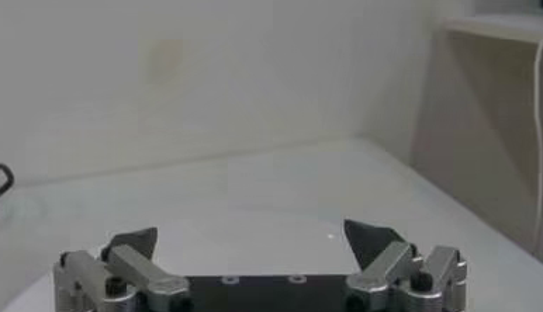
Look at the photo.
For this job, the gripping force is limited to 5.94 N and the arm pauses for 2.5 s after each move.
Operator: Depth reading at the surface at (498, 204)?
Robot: ~78.3 centimeters
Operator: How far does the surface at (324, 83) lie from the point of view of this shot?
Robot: ~64.6 centimeters
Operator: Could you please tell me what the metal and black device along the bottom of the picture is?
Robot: It is a gripper with two jaws.
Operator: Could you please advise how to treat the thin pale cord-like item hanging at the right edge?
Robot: Please keep well clear of it so that it doesn't get snagged or pulled.
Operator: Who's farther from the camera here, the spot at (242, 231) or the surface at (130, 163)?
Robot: the surface at (130, 163)
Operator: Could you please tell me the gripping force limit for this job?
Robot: The gripping force limit is 5.94 N.
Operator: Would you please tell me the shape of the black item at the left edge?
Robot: The visible part is curved, like a hook or part of a loop.
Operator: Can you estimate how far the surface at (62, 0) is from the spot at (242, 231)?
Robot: ~35.4 centimeters
